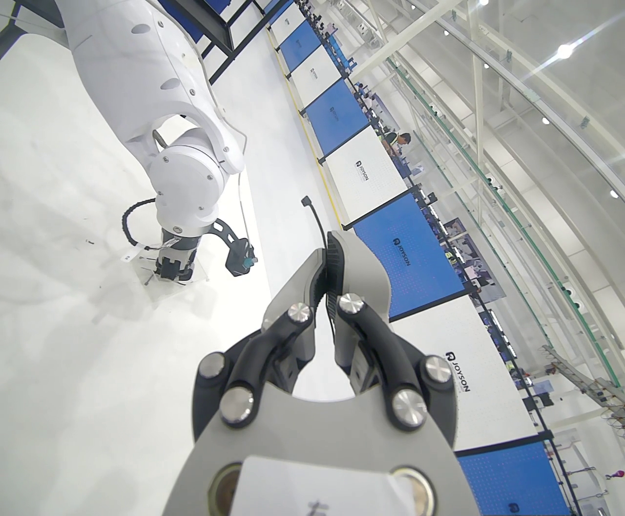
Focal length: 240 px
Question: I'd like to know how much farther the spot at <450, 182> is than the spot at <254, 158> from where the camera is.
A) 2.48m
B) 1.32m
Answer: A

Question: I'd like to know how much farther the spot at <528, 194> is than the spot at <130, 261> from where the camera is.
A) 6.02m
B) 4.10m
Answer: B

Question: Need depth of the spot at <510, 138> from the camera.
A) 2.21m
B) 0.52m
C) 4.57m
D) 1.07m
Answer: C

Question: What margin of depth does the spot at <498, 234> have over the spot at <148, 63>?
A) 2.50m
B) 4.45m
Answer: B

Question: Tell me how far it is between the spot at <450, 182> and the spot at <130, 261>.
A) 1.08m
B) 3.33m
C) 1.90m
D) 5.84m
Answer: D

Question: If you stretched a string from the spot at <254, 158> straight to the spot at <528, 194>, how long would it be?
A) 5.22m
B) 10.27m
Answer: A

